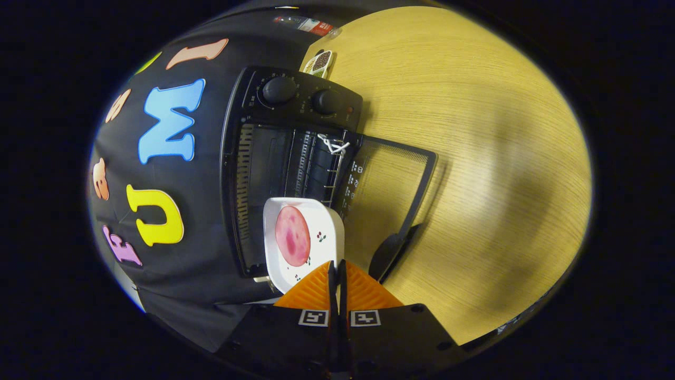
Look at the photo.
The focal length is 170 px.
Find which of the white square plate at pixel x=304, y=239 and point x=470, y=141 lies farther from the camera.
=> the white square plate at pixel x=304, y=239
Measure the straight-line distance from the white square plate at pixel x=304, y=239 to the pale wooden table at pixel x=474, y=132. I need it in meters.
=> 0.228 meters
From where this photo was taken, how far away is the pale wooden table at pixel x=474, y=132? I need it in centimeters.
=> 12.1 centimeters
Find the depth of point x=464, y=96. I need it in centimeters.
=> 11.9 centimeters
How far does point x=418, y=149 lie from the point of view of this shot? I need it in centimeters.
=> 13.8 centimeters
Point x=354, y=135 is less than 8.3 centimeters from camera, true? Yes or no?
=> no
